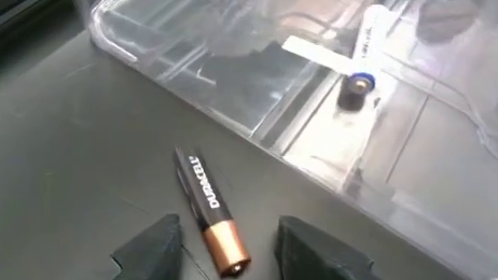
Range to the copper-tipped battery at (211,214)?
about 10.8 centimeters
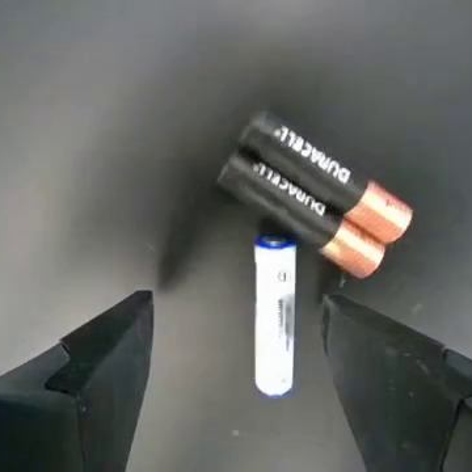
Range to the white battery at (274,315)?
about 10.6 centimeters
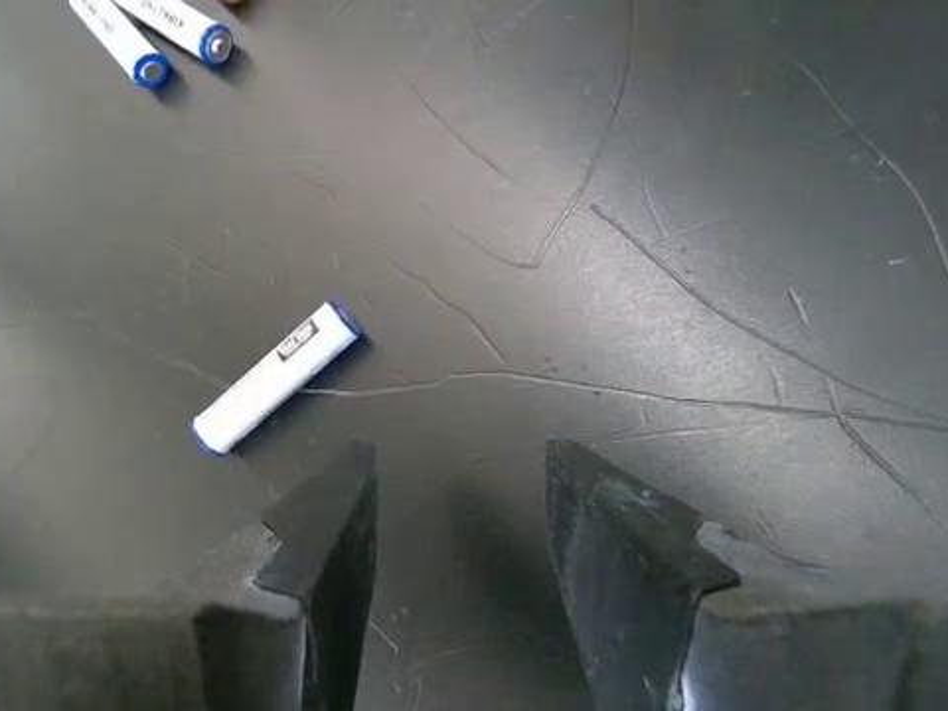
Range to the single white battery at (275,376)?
about 14.0 centimeters
